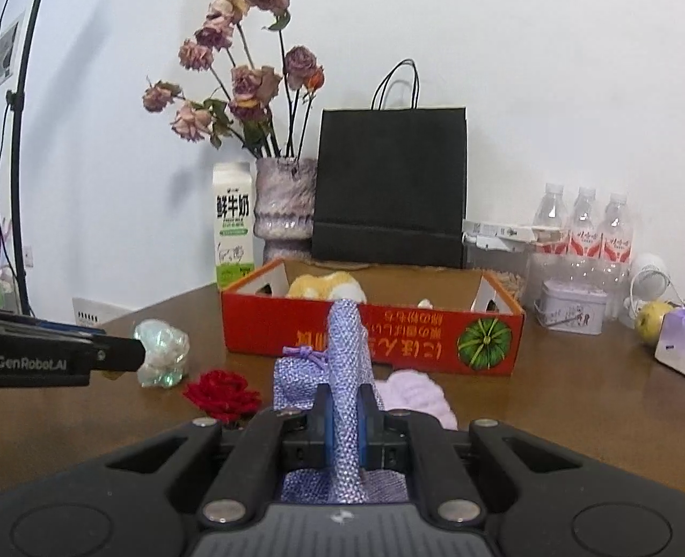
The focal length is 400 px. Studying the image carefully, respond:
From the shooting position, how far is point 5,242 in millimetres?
1311

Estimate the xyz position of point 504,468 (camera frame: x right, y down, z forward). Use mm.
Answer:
(31, 35, 65)

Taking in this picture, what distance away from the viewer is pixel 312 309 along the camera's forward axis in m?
0.407

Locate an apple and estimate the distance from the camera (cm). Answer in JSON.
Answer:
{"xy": [654, 320], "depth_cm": 44.0}

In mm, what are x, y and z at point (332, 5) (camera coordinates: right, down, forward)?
(-21, -570, 692)

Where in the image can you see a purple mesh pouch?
(345, 369)

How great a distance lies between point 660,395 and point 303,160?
2.087 ft

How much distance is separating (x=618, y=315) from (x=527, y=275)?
0.211 meters

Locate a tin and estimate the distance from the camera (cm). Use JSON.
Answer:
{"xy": [571, 307], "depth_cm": 52.5}

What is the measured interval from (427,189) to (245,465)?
57.7 centimetres

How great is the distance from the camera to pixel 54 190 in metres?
1.121

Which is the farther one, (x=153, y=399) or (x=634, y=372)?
(x=634, y=372)

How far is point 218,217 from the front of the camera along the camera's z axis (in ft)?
2.221

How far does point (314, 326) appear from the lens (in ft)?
1.349

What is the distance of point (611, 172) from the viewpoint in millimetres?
578

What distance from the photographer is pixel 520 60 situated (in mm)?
597

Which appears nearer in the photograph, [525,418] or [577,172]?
[525,418]

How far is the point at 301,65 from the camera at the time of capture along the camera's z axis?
55.4 centimetres

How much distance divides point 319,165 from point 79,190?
2.974 ft

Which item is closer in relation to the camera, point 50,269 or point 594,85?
point 594,85
